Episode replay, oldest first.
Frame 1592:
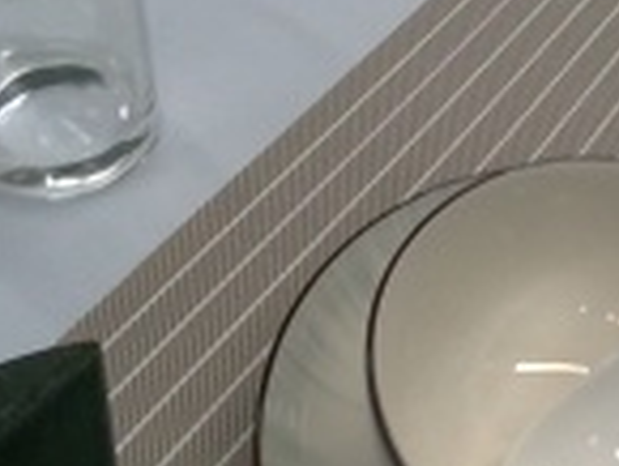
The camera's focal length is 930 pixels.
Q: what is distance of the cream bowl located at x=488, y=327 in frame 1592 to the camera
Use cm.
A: Close to 23.7 cm.
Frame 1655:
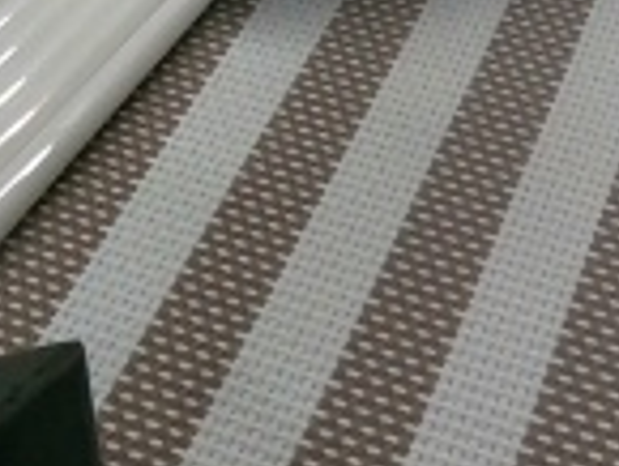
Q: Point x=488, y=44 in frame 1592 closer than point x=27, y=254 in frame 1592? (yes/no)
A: no
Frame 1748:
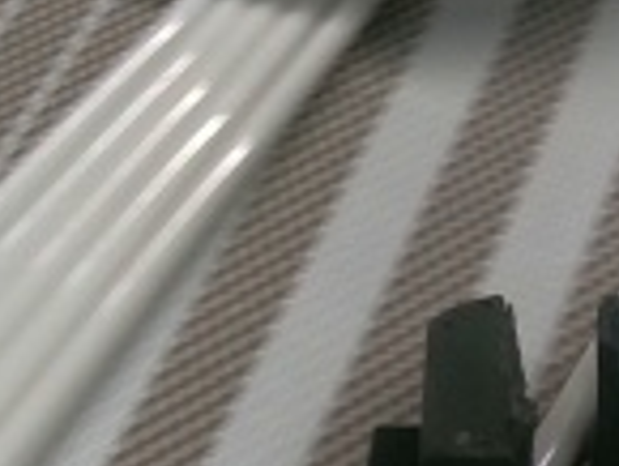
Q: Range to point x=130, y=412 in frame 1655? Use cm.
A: Point x=130, y=412 in frame 1655 sits about 10.6 cm away.
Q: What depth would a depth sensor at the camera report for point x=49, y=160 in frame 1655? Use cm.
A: Maybe 12.6 cm.
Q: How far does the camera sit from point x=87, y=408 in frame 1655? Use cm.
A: It's about 8.2 cm away.
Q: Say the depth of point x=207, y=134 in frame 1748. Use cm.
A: Point x=207, y=134 in frame 1748 sits about 13.1 cm away.
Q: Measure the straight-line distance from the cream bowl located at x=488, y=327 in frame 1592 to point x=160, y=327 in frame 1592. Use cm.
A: Around 10.3 cm, point to point.
